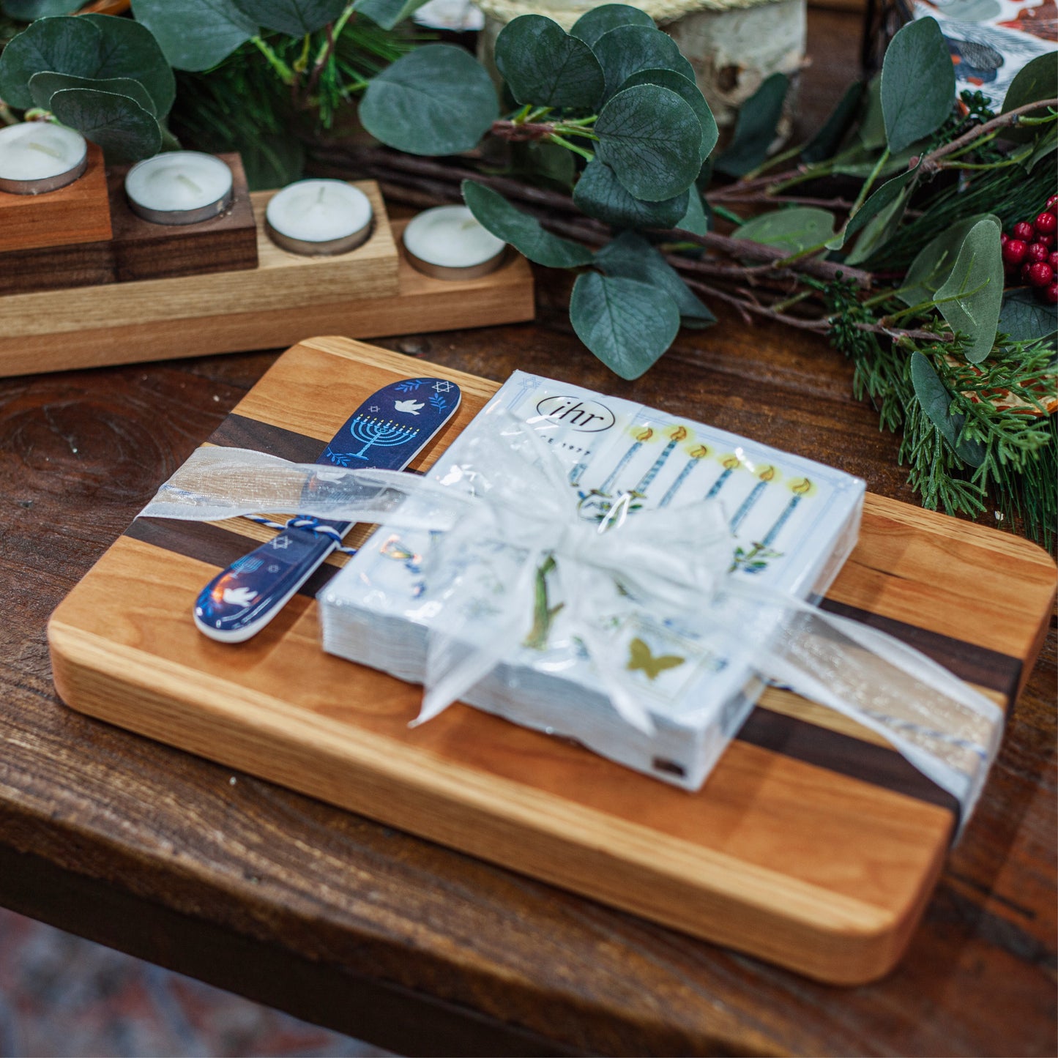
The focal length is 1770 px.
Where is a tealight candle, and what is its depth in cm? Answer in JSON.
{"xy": [179, 187], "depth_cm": 61.8}
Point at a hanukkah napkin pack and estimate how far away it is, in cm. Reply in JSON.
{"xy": [594, 608], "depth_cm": 48.2}
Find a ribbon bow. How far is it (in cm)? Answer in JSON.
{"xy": [604, 585], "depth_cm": 48.9}
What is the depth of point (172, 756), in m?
0.511
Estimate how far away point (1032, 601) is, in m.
0.523
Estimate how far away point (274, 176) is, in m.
0.704
